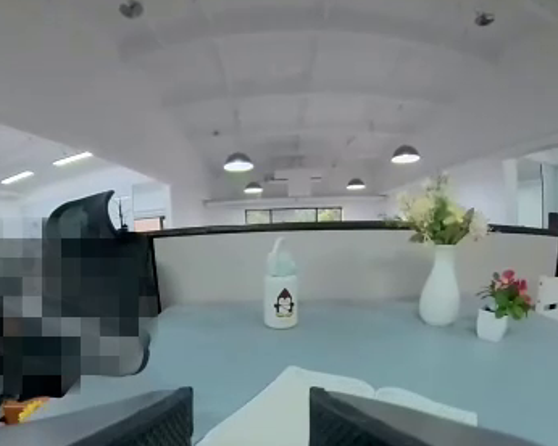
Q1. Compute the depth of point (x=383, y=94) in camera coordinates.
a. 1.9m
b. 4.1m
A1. b

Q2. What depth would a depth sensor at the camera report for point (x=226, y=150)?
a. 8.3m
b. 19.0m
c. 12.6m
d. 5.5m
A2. d

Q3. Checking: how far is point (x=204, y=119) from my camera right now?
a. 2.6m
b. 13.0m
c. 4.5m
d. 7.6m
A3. c

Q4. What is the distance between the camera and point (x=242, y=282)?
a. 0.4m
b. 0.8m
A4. b

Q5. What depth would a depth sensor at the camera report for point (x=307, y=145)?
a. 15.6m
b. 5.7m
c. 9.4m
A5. b

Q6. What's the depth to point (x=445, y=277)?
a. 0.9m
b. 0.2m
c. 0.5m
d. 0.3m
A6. c

